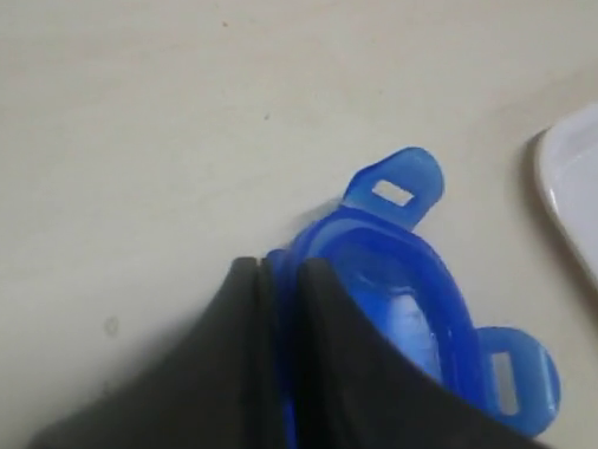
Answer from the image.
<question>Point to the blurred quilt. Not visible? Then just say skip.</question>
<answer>skip</answer>
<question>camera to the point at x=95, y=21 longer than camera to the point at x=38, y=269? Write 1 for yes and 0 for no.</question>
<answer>1</answer>
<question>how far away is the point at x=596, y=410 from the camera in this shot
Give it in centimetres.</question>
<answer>Approx. 20.6 centimetres</answer>
